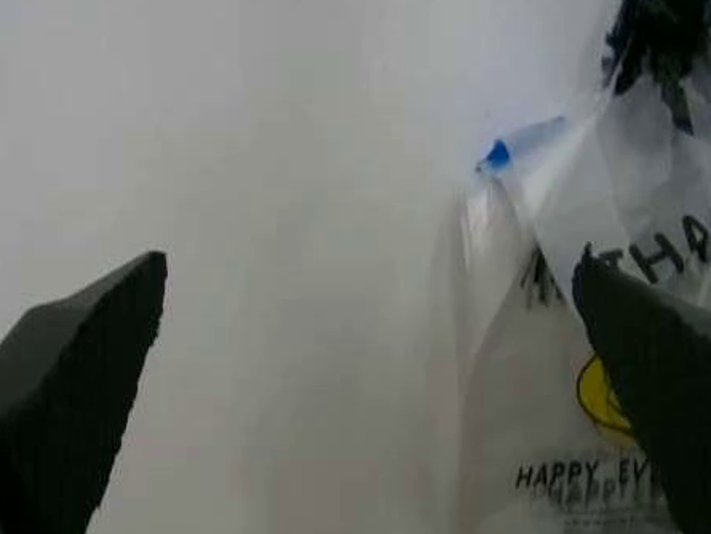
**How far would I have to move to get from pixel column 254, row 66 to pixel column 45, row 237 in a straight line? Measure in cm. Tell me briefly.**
Just about 20.6 cm.

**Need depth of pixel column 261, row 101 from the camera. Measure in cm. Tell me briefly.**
About 42.7 cm from the camera.

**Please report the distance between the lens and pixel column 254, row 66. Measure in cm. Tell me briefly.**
Close to 42.4 cm.

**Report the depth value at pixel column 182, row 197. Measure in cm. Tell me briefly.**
I'd say 42.8 cm.

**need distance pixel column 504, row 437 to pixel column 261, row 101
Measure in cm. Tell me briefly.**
Around 28.9 cm, point to point.

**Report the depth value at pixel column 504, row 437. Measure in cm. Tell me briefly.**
It's about 43.5 cm away.

